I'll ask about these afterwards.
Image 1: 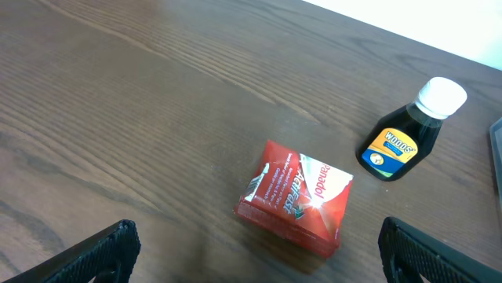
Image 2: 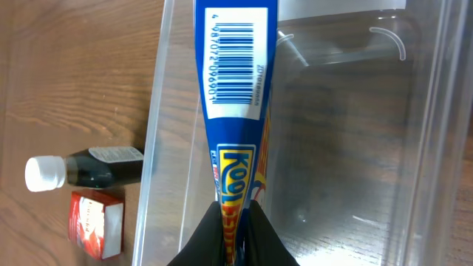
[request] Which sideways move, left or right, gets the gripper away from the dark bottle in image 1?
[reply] left
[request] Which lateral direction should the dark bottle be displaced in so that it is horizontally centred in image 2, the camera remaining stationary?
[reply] right
